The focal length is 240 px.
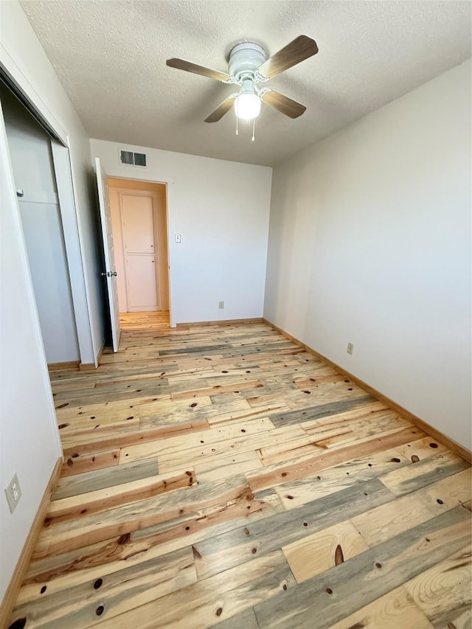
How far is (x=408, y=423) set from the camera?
1.93 metres

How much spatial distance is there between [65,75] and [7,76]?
0.84 m

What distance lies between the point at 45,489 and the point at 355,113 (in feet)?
11.5

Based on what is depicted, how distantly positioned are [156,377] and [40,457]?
1248 mm

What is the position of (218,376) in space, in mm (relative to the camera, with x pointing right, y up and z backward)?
(-179, -639, -2512)

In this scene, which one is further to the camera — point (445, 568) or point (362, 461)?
point (362, 461)

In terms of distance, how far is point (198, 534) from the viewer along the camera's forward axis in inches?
45.4

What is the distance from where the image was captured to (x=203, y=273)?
3816mm

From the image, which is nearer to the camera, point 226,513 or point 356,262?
point 226,513

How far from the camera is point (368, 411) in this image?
205cm

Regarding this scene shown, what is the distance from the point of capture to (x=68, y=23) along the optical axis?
1.37m

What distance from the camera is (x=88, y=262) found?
8.41 ft

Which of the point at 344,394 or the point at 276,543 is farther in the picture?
the point at 344,394

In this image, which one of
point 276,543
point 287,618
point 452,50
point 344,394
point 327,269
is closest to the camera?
point 287,618

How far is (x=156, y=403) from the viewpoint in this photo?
2.06 metres

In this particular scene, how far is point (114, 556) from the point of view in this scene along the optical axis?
106cm

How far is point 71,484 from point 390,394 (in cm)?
240

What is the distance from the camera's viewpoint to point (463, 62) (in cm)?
154

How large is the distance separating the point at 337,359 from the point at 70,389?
266 cm

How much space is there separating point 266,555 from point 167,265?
438cm

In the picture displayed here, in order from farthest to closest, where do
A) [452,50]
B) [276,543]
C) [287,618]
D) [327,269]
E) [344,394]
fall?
[327,269]
[344,394]
[452,50]
[276,543]
[287,618]

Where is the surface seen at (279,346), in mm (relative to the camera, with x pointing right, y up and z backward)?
(596, -441, -3309)

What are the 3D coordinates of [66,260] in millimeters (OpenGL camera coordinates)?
(-1601, 509, -2305)
